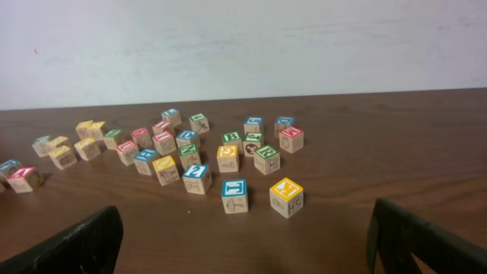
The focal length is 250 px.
**Question:** Tell me how much farther the gripper must advance to line up with the yellow cube at <287, 197>. (Unit: mm)
**Answer:** Approx. 159 millimetres.

**Question:** Q: lateral offset of the blue cube at <234, 195> from the end effector's fingertips. (Unit: mm)
**Answer:** Left: 9 millimetres.

**Question:** need to line the fingers up with the yellow cube at <287, 197>, which way, left or right?
**Answer:** Right.

**Question:** Along the approach vector, what's the offset from the TCP to the blue cube at <234, 195>? (Unit: mm)
**Answer:** Approx. 170 millimetres.

